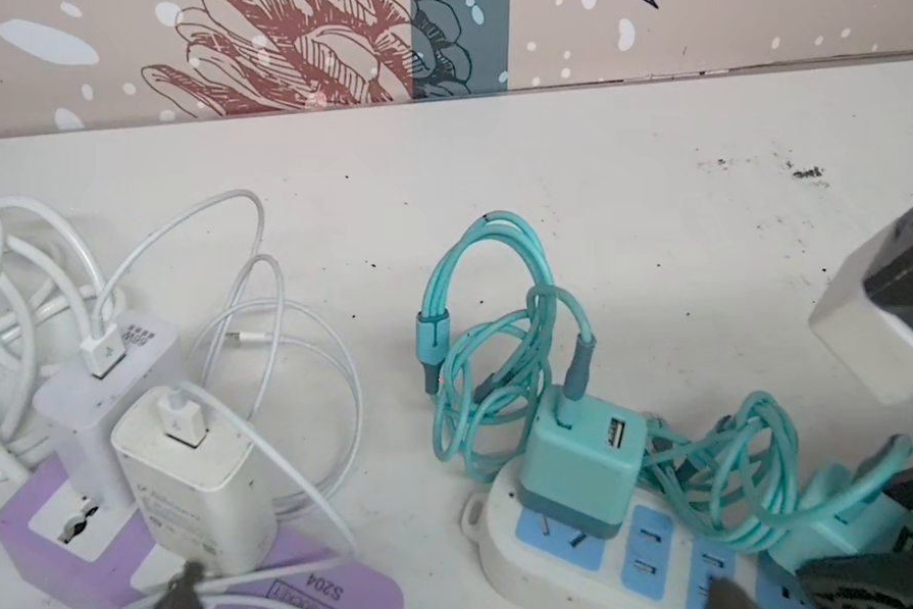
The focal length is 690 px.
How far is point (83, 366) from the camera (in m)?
0.25
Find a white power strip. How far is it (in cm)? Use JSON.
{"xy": [624, 587], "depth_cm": 25.5}
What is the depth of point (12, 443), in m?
0.32
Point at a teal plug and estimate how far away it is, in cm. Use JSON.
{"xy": [584, 451], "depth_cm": 24.3}
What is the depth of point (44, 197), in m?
0.46
